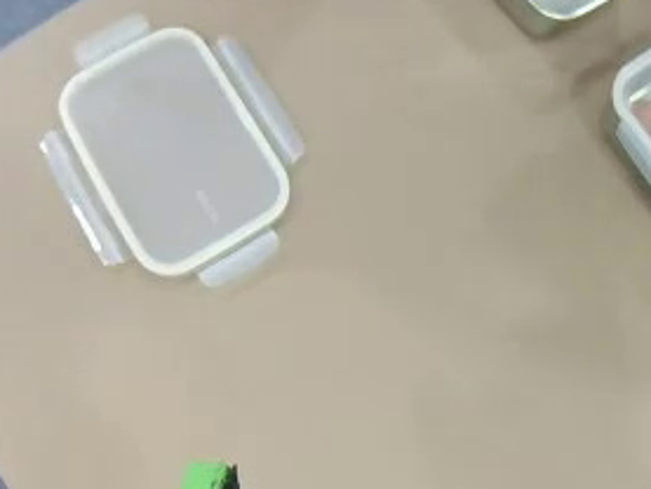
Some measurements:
Camera-to-spot at pixel (370, 436) range? In inches, please.

That's 24.0 inches.

What's the camera depth reading for the spot at pixel (478, 473)? In inches, please.

Around 23.9 inches.

distance camera the spot at pixel (229, 379)
In inches, please.

Depth: 24.3 inches.

How far is the spot at pixel (222, 426) from the spot at pixel (15, 273)? In inches, please.

About 7.8 inches.

